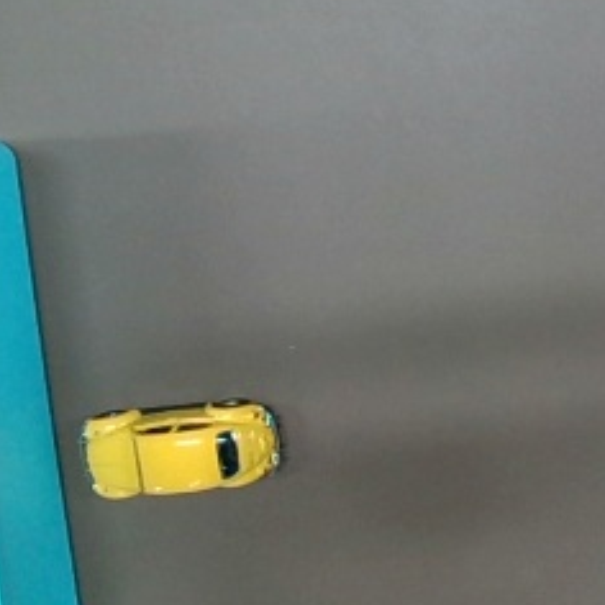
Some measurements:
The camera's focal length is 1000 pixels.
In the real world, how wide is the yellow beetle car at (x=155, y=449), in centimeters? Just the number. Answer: 5.0
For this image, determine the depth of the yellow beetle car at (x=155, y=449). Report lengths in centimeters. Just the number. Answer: 53.7
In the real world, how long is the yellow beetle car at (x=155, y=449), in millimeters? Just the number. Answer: 108
